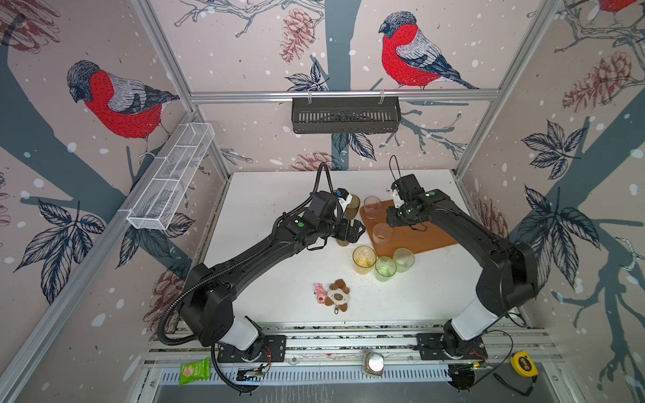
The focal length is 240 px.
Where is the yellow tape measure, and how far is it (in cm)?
(521, 362), 69.8 cm
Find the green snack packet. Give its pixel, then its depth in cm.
(193, 372), 69.2 cm
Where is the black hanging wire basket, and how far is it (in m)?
(380, 114), 0.954 m
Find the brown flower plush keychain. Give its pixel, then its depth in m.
(338, 294), 0.820 m
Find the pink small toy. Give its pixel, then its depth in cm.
(320, 294), 81.8 cm
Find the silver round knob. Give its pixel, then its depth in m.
(374, 362), 0.629 m
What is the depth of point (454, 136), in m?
1.106
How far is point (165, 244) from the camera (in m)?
0.837
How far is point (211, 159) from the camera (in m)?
1.150
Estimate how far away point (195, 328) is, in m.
0.431
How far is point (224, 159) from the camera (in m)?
1.206
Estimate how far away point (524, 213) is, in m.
0.834
